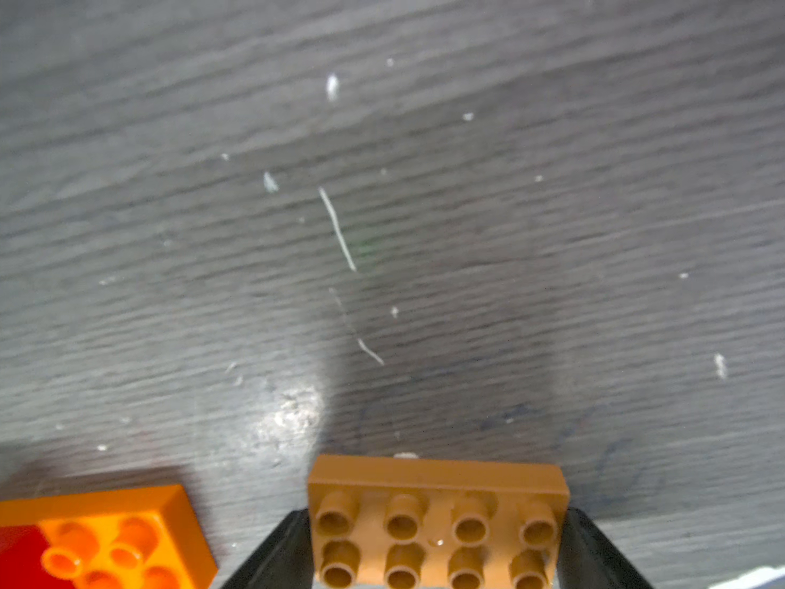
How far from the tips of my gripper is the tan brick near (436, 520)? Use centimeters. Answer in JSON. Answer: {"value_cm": 1.0}
